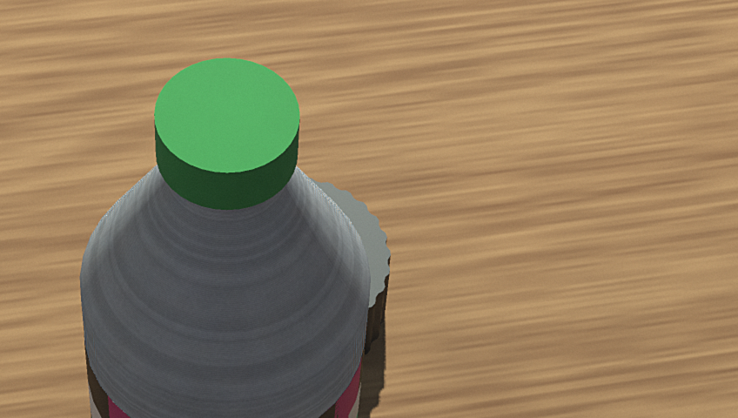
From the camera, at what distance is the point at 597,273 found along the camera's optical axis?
26.59 inches

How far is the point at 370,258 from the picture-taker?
64.2 cm

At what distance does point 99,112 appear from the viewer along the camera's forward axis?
0.701 m

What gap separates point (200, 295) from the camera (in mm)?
469

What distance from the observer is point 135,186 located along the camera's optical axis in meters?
0.490

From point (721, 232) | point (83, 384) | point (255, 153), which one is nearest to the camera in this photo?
point (255, 153)

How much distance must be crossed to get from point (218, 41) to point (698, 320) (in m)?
0.183

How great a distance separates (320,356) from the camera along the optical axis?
19.10 inches

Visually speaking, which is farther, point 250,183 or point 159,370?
point 159,370

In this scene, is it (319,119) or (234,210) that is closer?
(234,210)

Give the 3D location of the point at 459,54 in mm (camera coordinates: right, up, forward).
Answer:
(30, 51, 723)

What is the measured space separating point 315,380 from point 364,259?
0.106 feet

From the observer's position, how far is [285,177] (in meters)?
0.455

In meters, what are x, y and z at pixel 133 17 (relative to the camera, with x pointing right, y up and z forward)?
(-0.078, 0.063, 0.724)

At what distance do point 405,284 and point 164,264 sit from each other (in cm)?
20.7

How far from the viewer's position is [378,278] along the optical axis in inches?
25.13
